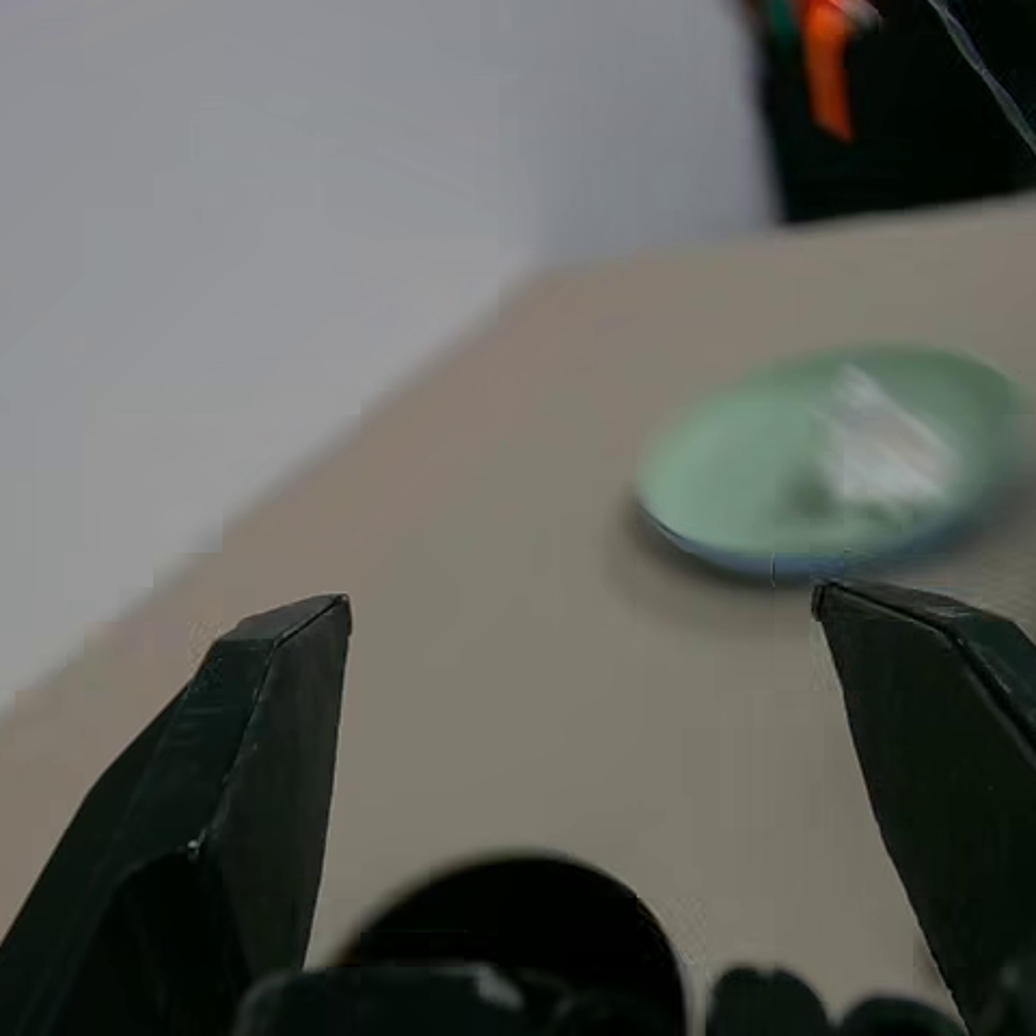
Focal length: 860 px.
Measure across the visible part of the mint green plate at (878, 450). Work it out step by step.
Physical span ≈ 19.2 cm
Opposite edges: (641, 507), (1023, 417)
Span in the image = √((1023 − 641)² + (507 − 417)²) = 392 px
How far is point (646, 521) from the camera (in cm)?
48.1
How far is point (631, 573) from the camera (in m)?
0.447
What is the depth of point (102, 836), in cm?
6.0
